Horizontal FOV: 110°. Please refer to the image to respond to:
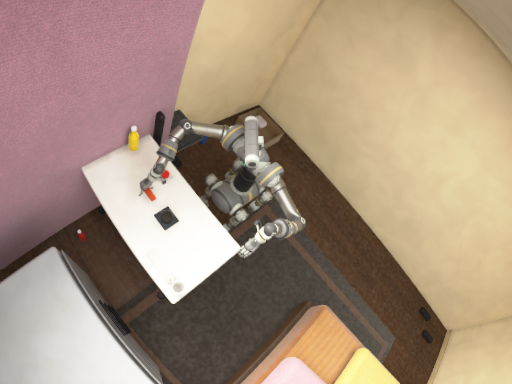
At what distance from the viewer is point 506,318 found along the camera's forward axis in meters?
2.263

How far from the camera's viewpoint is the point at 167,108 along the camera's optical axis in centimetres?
181.1

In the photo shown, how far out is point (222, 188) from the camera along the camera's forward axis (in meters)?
2.179

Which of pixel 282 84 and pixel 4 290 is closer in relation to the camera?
pixel 4 290

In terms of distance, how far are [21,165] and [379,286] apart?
3.785 meters

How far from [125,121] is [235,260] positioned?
160.7 centimetres

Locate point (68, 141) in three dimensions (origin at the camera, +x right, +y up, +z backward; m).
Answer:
(-1.111, 0.299, -1.284)

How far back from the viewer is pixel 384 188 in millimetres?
3034

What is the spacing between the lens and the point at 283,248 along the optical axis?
2.770m

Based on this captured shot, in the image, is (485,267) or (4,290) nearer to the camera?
(4,290)

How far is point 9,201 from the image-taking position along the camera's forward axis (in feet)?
3.802

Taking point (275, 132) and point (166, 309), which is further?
point (275, 132)

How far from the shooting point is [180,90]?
2.216 metres

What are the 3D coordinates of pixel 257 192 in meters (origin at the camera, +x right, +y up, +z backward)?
(0.013, -0.004, -2.350)

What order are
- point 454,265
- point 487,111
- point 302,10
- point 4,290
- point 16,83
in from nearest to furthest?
1. point 16,83
2. point 4,290
3. point 487,111
4. point 302,10
5. point 454,265

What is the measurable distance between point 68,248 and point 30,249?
37.2cm

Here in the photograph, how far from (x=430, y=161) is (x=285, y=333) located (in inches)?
90.85

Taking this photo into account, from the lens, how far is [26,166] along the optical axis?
3.678ft

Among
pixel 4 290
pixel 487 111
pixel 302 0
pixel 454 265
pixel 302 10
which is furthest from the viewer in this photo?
pixel 454 265

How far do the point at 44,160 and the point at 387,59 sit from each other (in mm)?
3030

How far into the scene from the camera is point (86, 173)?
1.560 metres

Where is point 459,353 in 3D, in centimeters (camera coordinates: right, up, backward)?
(298.3, -236.7, -256.8)

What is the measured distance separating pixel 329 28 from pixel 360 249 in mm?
2712
